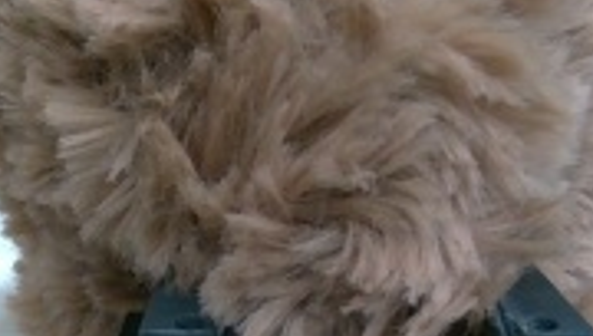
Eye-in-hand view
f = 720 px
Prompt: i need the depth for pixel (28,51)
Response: About 9 cm.

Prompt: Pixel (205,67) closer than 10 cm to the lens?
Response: yes

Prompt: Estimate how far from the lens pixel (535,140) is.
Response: Roughly 9 cm from the viewpoint.

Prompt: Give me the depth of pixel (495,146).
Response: Roughly 9 cm.

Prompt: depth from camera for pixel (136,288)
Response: It's about 9 cm away.

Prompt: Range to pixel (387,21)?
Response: Its depth is about 8 cm.

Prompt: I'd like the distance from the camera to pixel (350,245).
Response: Approximately 8 cm.

